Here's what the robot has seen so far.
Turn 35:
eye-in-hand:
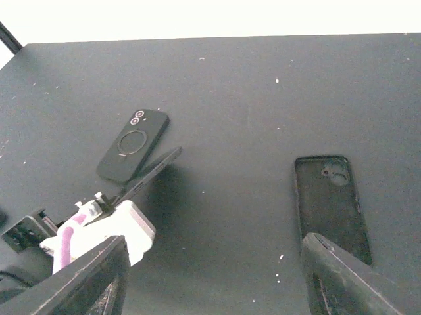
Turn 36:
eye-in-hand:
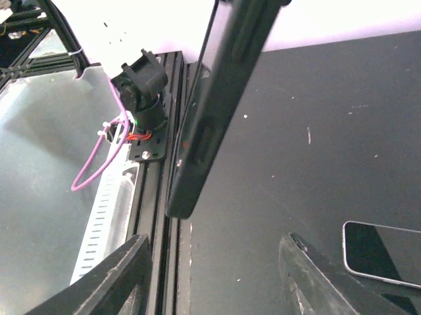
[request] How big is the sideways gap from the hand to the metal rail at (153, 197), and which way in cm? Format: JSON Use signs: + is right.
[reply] {"right_cm": -9.9}
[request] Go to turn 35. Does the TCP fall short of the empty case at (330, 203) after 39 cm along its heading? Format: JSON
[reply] {"value": false}
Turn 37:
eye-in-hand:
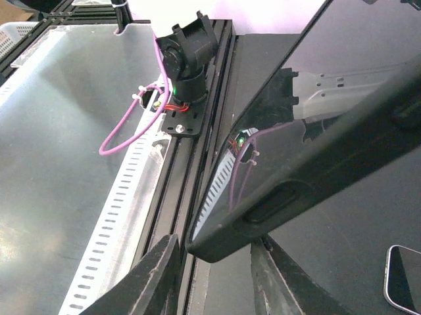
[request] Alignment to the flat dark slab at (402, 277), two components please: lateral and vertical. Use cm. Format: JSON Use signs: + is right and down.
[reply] {"right_cm": 21.6, "down_cm": 17.7}
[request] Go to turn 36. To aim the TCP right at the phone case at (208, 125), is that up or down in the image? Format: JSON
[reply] {"value": "up"}
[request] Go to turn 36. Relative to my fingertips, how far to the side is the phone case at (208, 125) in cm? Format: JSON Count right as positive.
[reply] {"right_cm": -0.3}
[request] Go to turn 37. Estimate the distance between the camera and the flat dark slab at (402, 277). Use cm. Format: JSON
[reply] {"value_cm": 28.9}
